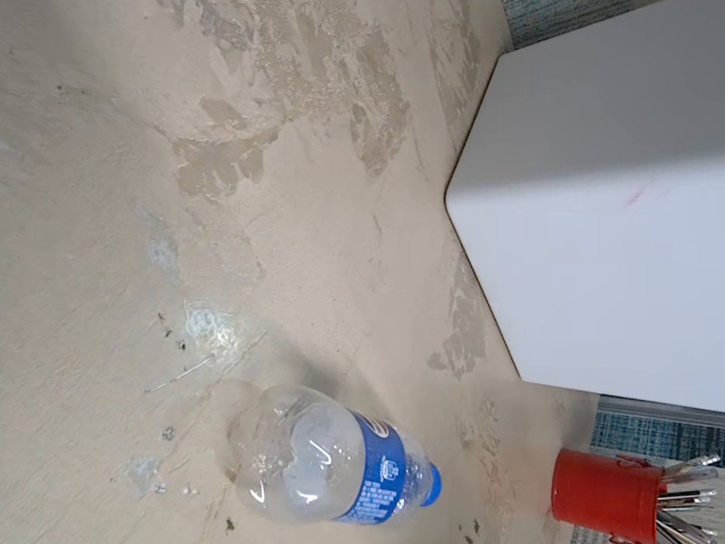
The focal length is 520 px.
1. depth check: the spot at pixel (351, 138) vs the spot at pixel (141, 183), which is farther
spot at pixel (351, 138)
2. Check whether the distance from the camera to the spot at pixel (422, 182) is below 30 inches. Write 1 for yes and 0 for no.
1
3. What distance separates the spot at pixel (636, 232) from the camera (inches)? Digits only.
15.7
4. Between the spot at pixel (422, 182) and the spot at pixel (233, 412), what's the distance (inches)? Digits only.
9.3
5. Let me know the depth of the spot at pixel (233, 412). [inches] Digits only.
10.2
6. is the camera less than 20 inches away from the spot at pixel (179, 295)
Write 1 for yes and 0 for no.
1
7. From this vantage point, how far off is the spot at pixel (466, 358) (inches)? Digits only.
19.3
